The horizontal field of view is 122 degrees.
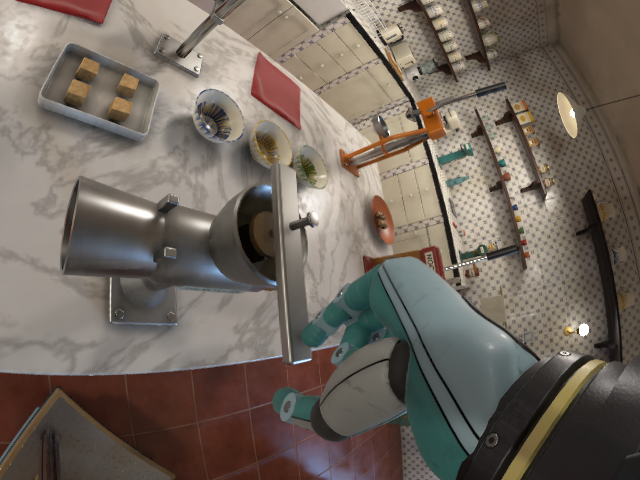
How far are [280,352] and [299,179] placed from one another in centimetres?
41.5

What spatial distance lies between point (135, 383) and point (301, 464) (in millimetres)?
1201

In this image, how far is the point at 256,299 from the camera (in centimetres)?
56.5

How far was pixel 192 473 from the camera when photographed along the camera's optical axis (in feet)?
3.299

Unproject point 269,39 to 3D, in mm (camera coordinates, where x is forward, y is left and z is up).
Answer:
(1900, 380, 1509)

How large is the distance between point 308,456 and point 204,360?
1700 millimetres

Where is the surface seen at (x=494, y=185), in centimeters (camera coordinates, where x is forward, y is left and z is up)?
(264.8, -175.3, 54.8)

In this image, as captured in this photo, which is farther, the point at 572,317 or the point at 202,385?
the point at 572,317

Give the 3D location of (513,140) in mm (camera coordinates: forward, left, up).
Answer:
(2564, -2007, 1032)

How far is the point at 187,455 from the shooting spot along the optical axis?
1.028 meters

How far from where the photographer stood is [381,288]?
0.408 ft

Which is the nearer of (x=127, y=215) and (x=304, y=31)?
(x=127, y=215)

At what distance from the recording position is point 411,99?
268.4 cm

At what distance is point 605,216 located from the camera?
1782 millimetres

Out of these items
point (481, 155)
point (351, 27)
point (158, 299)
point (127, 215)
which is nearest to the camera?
point (127, 215)

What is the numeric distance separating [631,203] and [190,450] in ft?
12.536

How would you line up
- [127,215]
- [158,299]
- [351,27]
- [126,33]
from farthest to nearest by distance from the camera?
[351,27] → [126,33] → [158,299] → [127,215]

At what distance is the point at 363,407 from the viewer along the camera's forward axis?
0.091 m

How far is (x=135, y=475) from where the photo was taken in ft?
2.274

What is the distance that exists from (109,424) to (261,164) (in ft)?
3.724

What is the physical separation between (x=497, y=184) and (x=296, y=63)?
6.962ft

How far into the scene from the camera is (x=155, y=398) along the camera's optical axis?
3.346 ft
